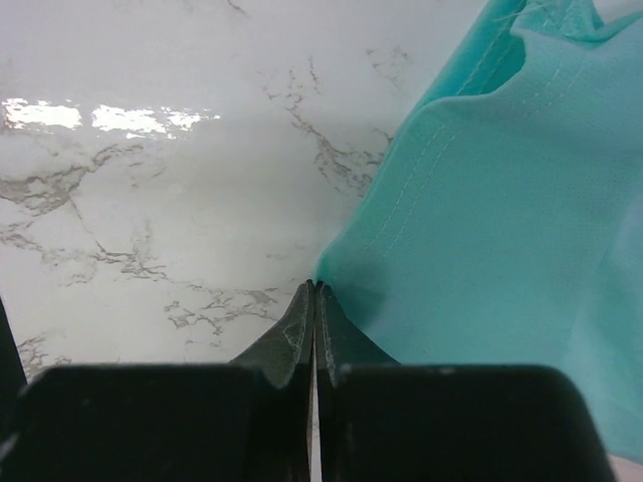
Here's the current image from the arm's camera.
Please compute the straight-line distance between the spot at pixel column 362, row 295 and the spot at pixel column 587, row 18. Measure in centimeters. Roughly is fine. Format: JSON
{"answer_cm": 11}
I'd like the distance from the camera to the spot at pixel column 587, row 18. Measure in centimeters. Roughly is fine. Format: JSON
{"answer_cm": 11}
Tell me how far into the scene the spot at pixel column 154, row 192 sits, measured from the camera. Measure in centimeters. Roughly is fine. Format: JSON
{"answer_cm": 13}
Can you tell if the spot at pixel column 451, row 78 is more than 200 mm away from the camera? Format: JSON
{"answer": false}
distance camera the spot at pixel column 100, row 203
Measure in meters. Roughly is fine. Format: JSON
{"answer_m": 0.13}
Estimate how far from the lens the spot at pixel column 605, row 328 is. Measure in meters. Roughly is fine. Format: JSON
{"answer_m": 0.18}
